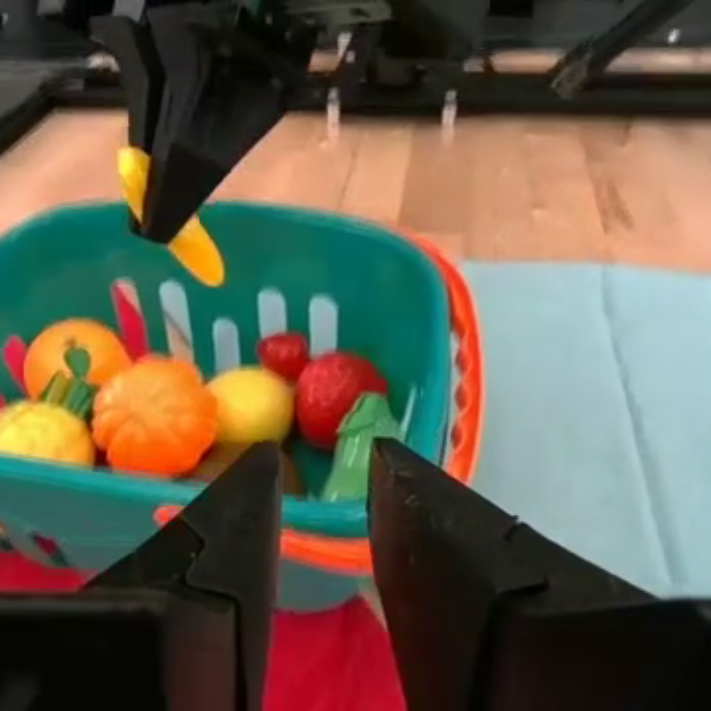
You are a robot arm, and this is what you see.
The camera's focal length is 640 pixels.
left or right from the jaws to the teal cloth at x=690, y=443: right
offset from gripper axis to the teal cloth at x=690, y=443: right 190 mm / down 84 mm
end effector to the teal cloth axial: 176 mm
